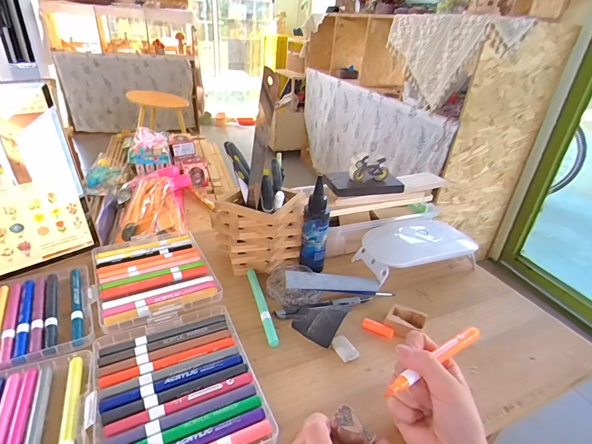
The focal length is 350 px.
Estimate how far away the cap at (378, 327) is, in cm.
44.7
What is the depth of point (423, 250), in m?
0.539
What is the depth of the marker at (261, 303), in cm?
47.3
